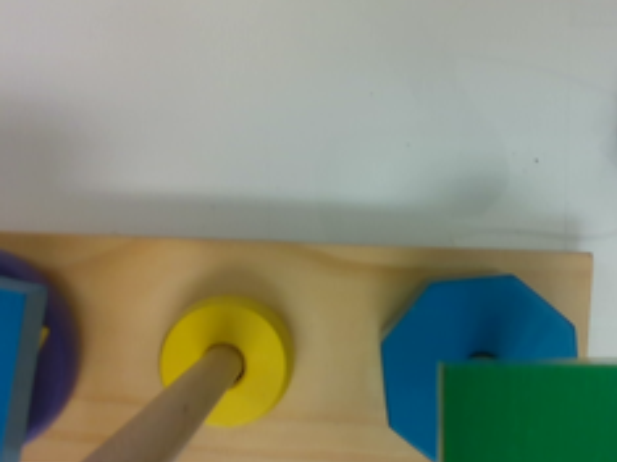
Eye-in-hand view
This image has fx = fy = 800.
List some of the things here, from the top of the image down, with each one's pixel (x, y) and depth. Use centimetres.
- blue octagonal block: [492, 316], 28.3 cm
- yellow round disc: [258, 334], 28.8 cm
- purple round disc: [56, 371], 29.1 cm

